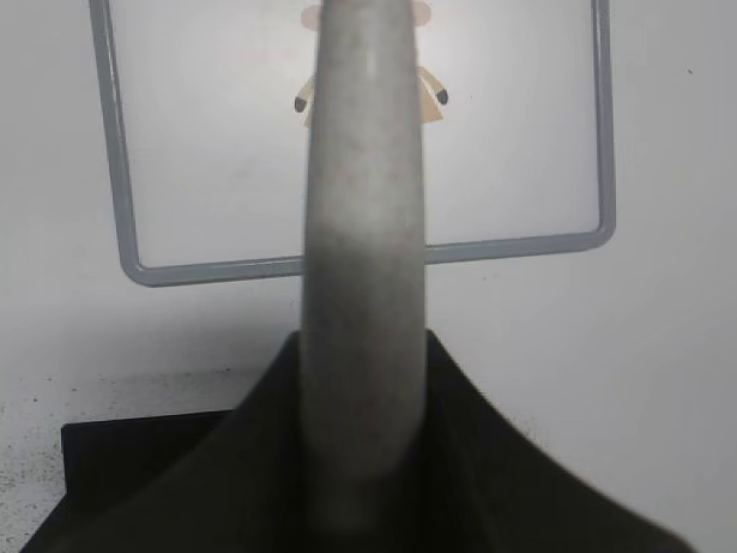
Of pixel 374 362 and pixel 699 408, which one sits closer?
pixel 374 362

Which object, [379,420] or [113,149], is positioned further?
[113,149]

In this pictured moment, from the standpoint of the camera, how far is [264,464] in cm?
7.4

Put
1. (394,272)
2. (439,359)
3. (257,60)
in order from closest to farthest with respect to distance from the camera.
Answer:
(394,272) → (439,359) → (257,60)

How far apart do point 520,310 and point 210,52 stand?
0.595 ft

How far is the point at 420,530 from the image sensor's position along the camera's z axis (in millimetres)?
88

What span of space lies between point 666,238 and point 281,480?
0.26 metres

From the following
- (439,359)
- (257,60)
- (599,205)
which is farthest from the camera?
(599,205)

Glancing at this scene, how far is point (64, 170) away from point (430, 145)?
0.16 m

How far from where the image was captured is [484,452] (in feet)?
0.25

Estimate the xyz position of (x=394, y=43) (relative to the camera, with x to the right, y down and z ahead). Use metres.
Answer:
(0.004, -0.032, 0.081)

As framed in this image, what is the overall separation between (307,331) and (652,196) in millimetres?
243

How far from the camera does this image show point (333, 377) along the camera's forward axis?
0.08 meters

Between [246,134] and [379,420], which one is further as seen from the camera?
[246,134]

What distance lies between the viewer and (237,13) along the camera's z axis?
0.25m

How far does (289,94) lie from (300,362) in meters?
0.18

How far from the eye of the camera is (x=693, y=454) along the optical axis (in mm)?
293

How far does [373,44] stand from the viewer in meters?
0.08

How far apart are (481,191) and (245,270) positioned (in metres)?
0.11

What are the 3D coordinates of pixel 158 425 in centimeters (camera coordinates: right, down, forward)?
(-9.4, 6.7, 26.9)

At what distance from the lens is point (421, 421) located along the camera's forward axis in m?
0.09

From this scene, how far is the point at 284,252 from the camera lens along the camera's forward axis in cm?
26.3

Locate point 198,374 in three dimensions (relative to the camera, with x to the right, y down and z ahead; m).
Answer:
(-0.078, 0.045, 0.272)
